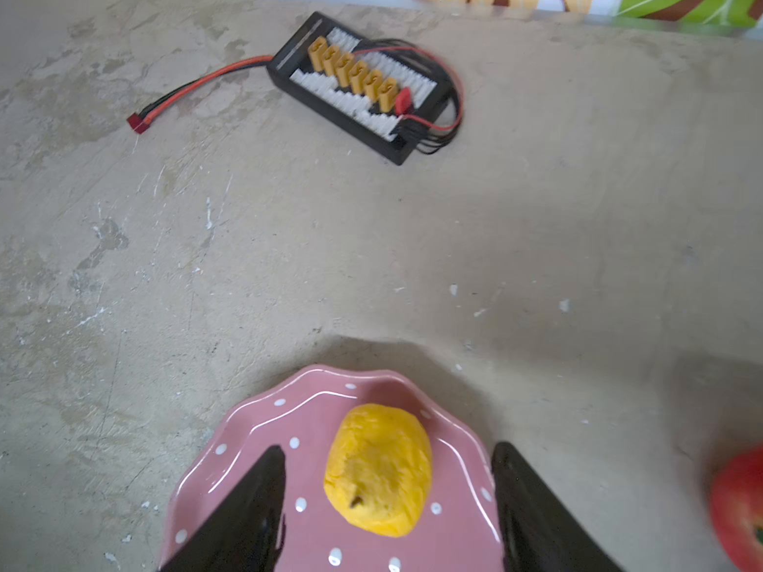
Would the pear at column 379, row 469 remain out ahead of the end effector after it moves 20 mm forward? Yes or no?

Yes.

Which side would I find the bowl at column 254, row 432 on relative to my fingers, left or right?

Left.

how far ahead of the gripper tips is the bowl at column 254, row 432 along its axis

About 8 cm.

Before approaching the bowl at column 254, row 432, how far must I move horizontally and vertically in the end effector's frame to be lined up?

Left 8 cm, then down 8 cm.

